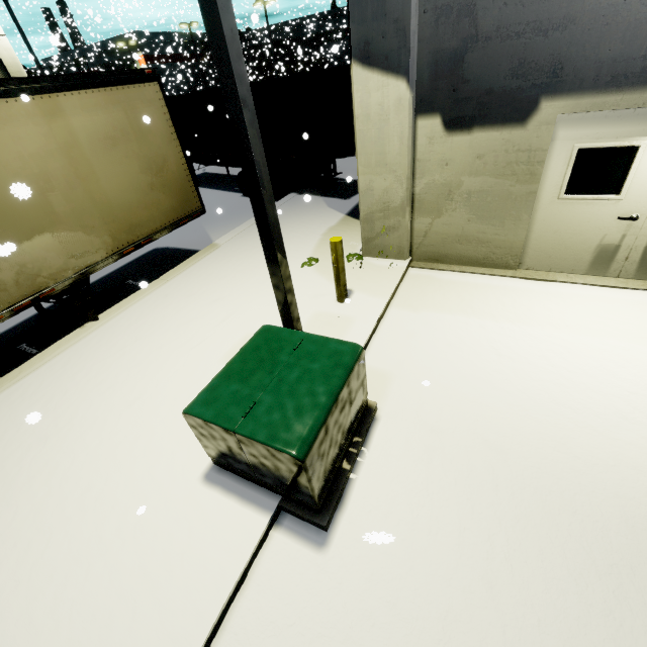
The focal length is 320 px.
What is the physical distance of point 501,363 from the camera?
172 inches

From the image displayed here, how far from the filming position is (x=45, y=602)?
276cm

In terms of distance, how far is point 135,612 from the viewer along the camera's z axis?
263 centimetres

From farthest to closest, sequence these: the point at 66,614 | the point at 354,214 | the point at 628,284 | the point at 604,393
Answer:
1. the point at 354,214
2. the point at 628,284
3. the point at 604,393
4. the point at 66,614

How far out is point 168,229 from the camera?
282 inches

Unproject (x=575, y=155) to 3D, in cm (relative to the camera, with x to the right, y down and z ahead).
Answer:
(373, -249, 479)

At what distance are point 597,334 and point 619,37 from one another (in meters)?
3.69

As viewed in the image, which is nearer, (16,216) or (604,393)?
(604,393)

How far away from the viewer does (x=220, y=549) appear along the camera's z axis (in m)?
2.91

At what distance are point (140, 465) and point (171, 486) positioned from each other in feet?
1.80

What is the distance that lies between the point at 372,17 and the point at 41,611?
7.71 metres

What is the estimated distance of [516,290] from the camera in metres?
5.64

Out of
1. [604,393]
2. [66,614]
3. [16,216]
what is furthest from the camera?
[16,216]

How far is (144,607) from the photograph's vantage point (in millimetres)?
2654

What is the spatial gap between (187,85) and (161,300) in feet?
198

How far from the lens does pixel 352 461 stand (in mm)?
3424

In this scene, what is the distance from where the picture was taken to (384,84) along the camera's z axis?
5051mm

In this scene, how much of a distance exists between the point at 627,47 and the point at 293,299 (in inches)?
201

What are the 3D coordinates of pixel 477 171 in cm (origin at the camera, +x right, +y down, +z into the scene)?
(257, -254, 539)

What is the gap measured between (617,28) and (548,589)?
606cm

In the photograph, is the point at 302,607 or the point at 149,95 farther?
the point at 149,95

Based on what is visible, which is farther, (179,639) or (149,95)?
(149,95)

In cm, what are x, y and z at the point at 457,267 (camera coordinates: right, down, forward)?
(267, -112, 645)
